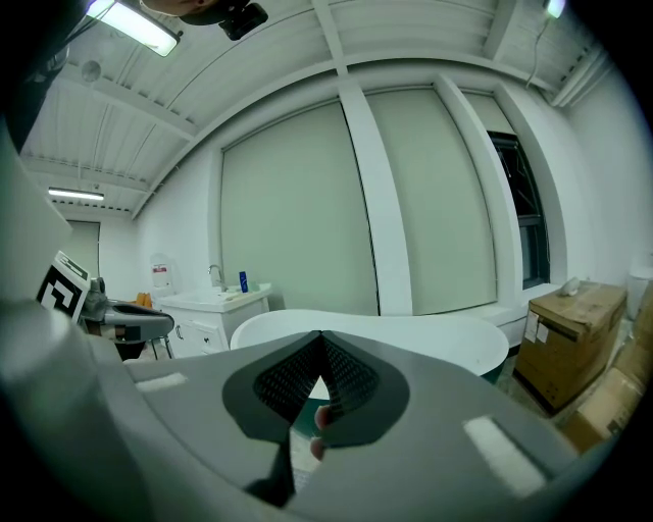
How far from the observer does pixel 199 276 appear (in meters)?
1.463

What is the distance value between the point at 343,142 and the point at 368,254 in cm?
99.7

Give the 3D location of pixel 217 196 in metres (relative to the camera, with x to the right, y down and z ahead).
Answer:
(-1.253, -0.723, 1.509)

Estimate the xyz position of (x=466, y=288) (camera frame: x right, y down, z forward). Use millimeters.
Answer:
(1026, 216, 883)

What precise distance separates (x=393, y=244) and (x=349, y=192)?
548 mm

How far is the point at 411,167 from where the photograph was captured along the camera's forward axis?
1022 millimetres

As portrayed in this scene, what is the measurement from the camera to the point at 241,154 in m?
1.475

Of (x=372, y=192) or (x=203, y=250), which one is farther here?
(x=203, y=250)

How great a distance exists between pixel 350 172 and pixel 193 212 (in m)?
1.819

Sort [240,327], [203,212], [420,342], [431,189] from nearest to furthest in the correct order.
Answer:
[240,327] → [420,342] → [431,189] → [203,212]

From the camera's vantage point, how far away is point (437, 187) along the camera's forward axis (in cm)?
96.4

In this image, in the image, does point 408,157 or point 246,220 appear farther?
point 246,220

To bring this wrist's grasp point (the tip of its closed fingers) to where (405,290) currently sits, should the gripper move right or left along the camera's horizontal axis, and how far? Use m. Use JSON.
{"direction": "right", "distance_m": 0.528}

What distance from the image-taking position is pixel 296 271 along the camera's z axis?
132.6cm

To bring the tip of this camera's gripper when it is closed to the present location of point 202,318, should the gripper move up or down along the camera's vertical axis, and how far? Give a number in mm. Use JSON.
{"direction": "down", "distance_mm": 322}

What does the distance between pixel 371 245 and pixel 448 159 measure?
97.2cm

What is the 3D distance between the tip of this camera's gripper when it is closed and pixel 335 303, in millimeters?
1166

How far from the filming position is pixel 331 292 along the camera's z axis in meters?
1.237

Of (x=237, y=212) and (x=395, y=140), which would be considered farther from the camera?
(x=237, y=212)

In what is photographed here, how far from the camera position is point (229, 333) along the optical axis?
75.5cm

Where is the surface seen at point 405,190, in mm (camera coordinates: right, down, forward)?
(607, -521, 1044)

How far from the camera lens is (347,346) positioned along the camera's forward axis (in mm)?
85

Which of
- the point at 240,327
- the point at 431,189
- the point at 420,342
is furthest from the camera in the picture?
the point at 431,189

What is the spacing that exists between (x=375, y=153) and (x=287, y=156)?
0.830m

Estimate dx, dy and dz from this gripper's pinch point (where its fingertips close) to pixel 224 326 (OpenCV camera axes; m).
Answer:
(-0.558, 0.331, 0.628)

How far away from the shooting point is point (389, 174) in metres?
0.976

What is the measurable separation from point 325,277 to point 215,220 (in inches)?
54.79
